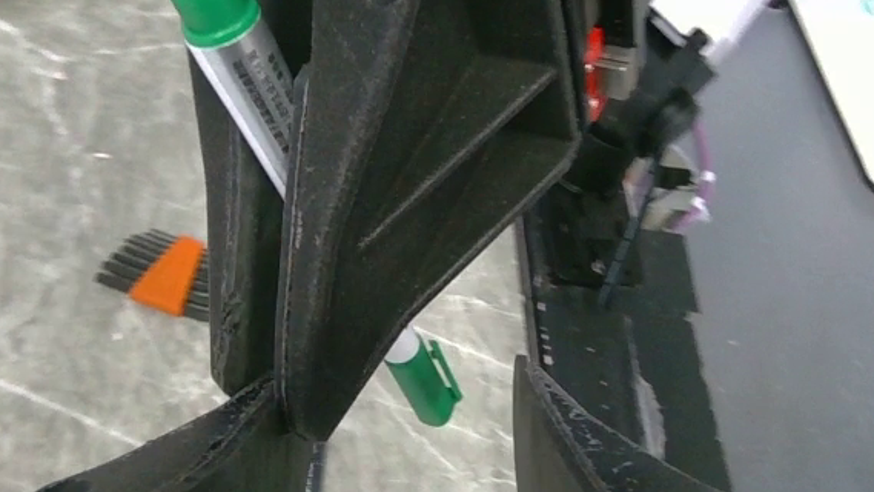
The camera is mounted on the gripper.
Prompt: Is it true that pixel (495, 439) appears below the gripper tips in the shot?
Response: Yes.

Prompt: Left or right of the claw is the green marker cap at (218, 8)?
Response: Left, that's it.

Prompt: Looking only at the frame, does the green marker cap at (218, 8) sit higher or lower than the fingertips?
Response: The green marker cap at (218, 8) is higher in the frame.

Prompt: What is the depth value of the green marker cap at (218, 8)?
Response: Approximately 8.8 cm.

